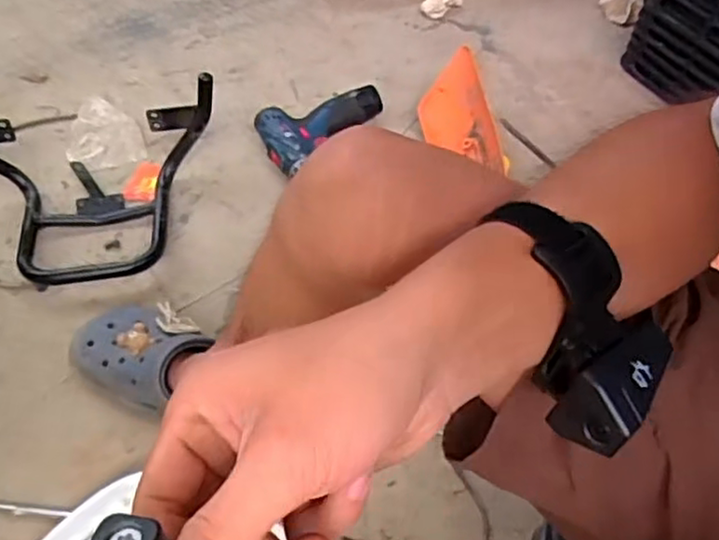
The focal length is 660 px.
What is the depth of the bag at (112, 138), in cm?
96.2
